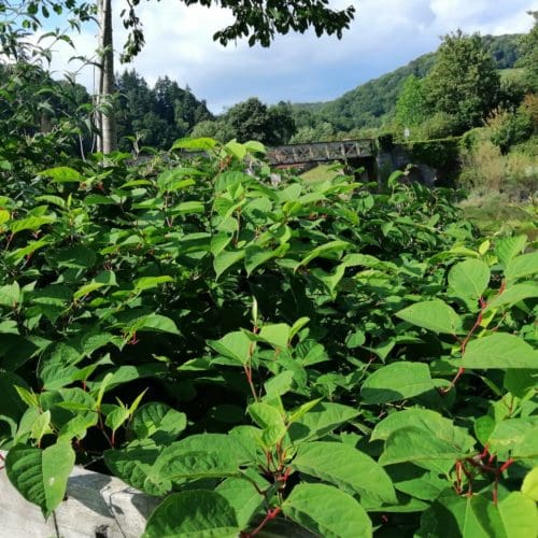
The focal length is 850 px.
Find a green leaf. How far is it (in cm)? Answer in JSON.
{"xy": [345, 469], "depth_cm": 93.8}
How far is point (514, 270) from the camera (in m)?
0.961
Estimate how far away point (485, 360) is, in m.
0.947
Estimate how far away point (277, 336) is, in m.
0.956
